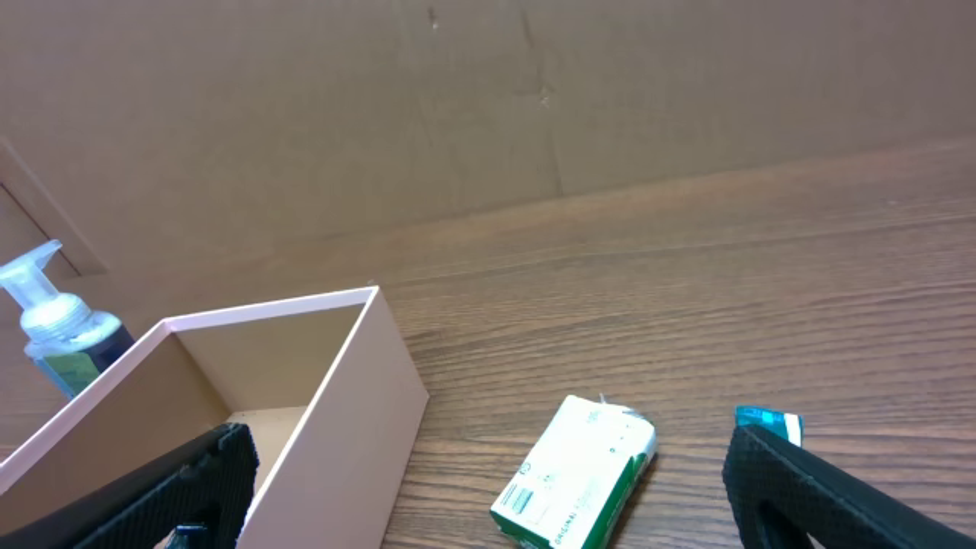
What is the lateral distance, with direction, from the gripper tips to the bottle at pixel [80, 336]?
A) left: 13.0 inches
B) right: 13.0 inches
A)
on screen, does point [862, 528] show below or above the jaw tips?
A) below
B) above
A)
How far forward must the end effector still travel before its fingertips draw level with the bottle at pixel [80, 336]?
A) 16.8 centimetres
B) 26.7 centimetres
B)
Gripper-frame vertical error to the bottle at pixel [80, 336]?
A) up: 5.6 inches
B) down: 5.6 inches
B)
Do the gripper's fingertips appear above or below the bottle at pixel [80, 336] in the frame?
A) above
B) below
B)
